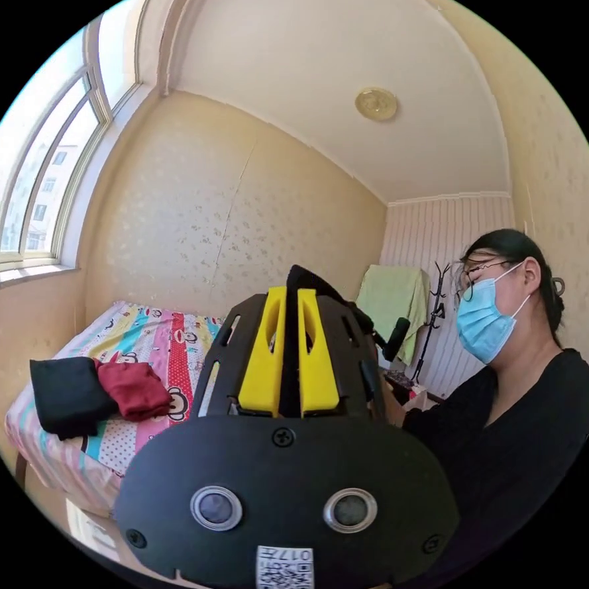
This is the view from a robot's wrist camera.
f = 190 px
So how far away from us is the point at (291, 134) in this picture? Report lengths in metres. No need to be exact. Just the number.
2.0
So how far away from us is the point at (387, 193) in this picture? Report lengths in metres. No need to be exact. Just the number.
2.9
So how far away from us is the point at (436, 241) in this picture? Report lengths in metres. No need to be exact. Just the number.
2.4
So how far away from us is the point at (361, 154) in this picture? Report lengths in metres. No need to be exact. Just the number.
2.2
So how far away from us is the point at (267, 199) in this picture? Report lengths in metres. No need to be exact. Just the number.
2.1
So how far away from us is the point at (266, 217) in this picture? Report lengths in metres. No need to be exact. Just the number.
2.1
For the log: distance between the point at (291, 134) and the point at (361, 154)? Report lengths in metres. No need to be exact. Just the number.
1.0
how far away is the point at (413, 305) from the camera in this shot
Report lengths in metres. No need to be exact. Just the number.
2.4
